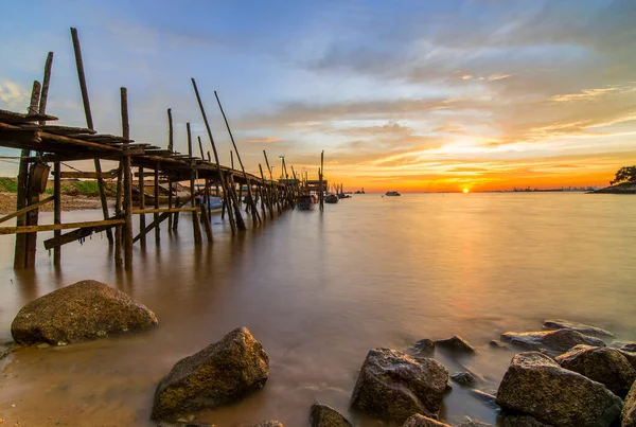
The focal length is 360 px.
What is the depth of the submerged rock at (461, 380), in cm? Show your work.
Endpoints: (450, 377), (476, 381)
Physical span: about 28.1 cm
Span in pixels = sqrt((476 - 450)^2 + (381 - 377)^2) = 26 px
Distance = focal length * physical span / span in pixels = 360 * 28.1 / 26 = 389.1 cm
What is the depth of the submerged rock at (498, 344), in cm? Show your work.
Endpoints: (488, 342), (506, 345)
Physical span: about 24.7 cm
Span in pixels = sqrt((506 - 488)^2 + (345 - 342)^2) = 18 px
Distance = focal length * physical span / span in pixels = 360 * 24.7 / 18 = 494.0 cm
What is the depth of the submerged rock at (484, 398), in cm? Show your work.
Endpoints: (470, 389), (498, 407)
Physical span: about 32.7 cm
Span in pixels = sqrt((498 - 470)^2 + (407 - 389)^2) = 33 px
Distance = focal length * physical span / span in pixels = 360 * 32.7 / 33 = 356.7 cm
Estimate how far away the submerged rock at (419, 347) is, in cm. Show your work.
Endpoints: (407, 348), (435, 350)
Physical span: about 35.3 cm
Span in pixels = sqrt((435 - 407)^2 + (350 - 348)^2) = 28 px
Distance = focal length * physical span / span in pixels = 360 * 35.3 / 28 = 453.9 cm
